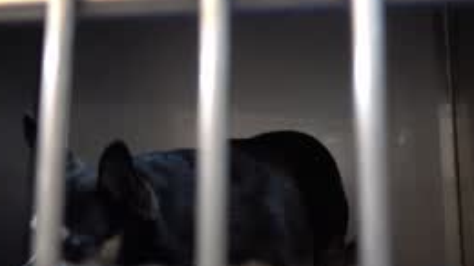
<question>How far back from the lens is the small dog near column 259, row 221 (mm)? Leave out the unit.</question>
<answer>1533</answer>
